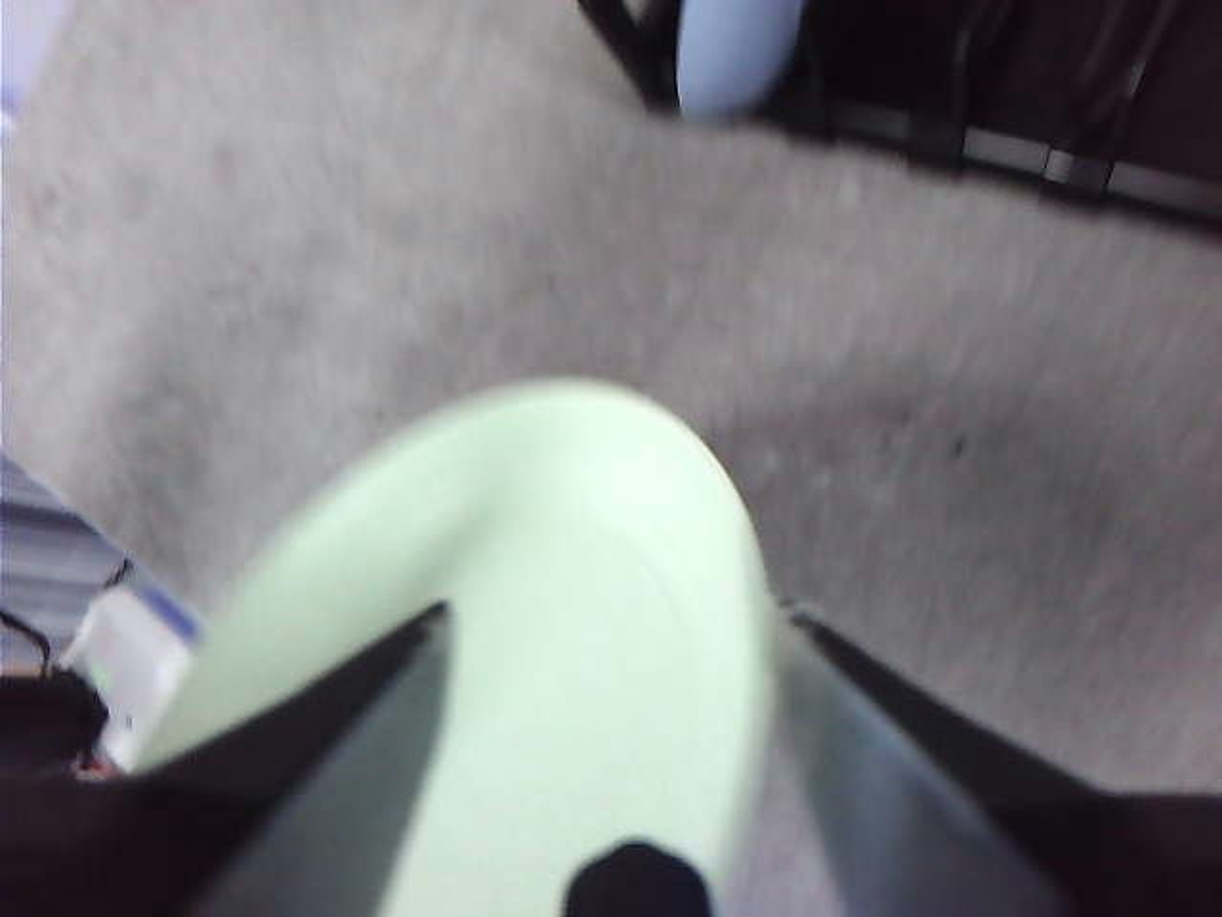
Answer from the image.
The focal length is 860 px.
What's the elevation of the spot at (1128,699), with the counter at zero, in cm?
It's 0.0 cm up.
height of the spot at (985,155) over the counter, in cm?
Its height is 1.7 cm.
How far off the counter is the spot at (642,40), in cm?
Its height is 4.4 cm.
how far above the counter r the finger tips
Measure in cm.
I'd estimate 23.5 cm.
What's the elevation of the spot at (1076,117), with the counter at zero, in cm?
Its height is 2.0 cm.
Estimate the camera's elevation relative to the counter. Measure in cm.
The camera is at 35.8 cm.
